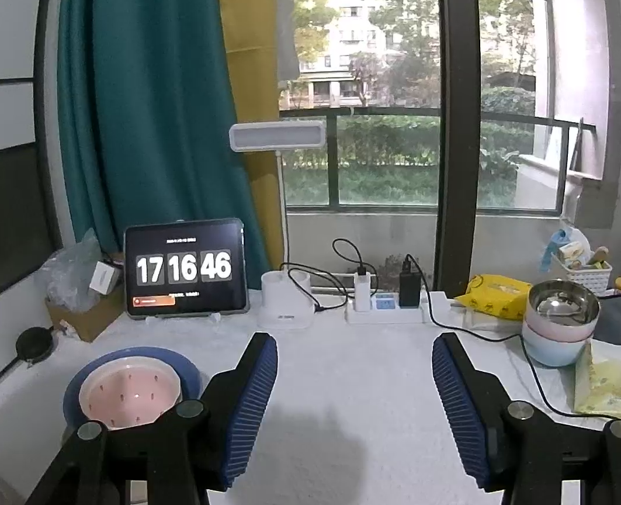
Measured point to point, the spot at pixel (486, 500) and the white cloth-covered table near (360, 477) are 14.0 cm apart.
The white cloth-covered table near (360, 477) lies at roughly 33.4 cm from the camera.
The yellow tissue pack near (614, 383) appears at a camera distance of 31.6 cm.
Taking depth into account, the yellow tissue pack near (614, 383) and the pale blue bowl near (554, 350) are 10.6 cm apart.
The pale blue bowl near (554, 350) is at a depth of 40.5 cm.
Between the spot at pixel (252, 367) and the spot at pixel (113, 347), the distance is 59.3 cm.
